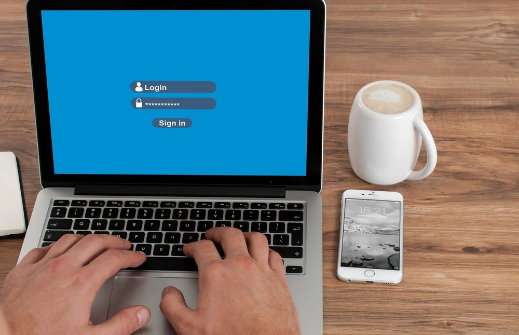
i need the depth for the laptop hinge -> 89.9 centimetres
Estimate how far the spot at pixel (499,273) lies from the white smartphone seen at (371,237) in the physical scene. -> 13.7 centimetres
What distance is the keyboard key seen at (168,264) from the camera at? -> 83.1 centimetres
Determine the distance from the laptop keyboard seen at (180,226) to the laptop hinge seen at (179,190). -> 5.3 centimetres
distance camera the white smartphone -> 85.8 centimetres
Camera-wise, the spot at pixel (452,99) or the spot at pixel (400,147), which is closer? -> the spot at pixel (400,147)
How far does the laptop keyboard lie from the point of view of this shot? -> 86.2 centimetres
